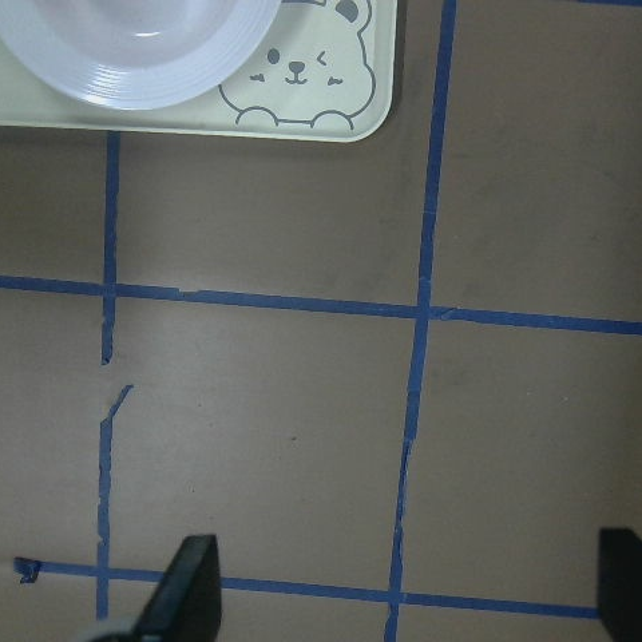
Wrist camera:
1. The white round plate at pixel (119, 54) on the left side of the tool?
yes
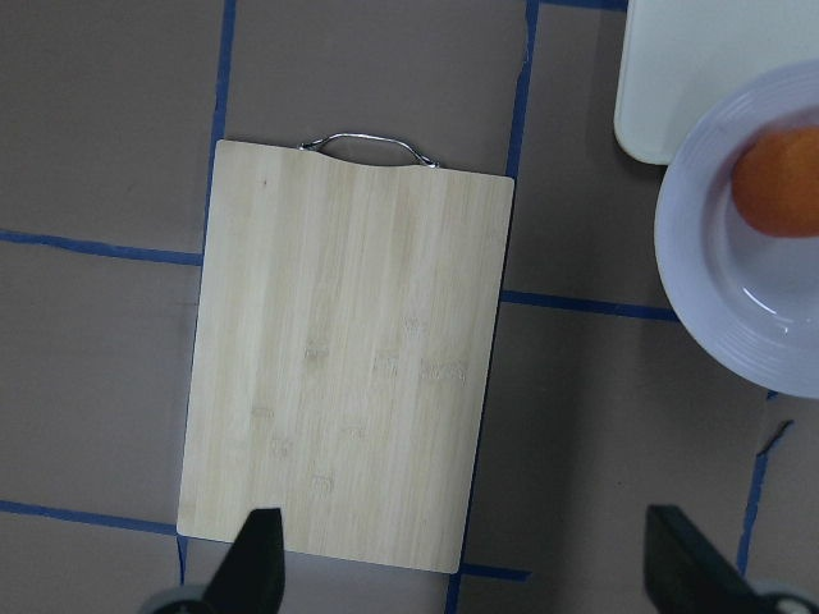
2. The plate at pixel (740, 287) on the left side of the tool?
no
